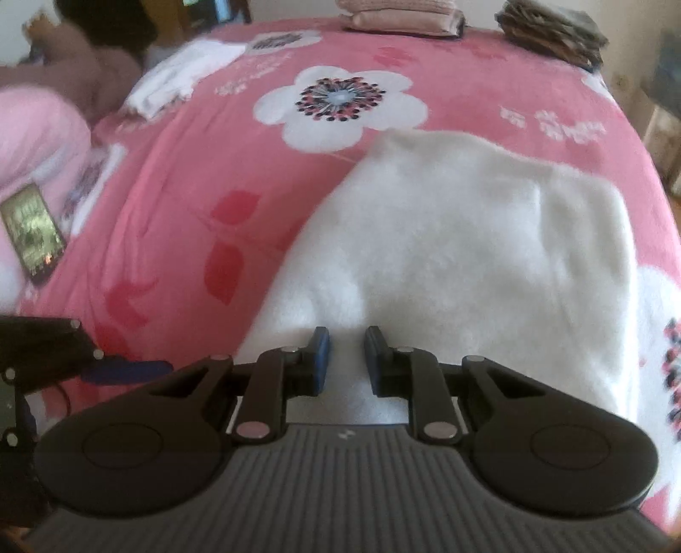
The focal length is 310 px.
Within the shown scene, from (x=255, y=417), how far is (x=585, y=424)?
7.2 cm

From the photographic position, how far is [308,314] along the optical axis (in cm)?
14.7

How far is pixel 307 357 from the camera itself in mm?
99

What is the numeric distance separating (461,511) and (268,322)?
0.121m

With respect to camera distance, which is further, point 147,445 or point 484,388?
point 484,388

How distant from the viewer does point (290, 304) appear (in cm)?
14.9

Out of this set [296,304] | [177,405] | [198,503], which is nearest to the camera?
[198,503]

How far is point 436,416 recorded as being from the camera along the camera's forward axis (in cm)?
6.1

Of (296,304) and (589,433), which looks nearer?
(589,433)

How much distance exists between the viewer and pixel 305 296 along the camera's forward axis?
15.2cm

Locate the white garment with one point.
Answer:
[468, 255]

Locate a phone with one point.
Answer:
(33, 234)

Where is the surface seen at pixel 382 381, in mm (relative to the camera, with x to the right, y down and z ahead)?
(12, 37, 94)

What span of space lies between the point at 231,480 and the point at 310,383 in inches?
1.96

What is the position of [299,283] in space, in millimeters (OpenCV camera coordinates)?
(-22, 11, 156)

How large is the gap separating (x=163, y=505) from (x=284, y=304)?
119 mm

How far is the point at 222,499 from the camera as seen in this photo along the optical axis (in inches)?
1.43

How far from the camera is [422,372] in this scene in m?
0.083

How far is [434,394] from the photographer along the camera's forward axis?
2.77 inches
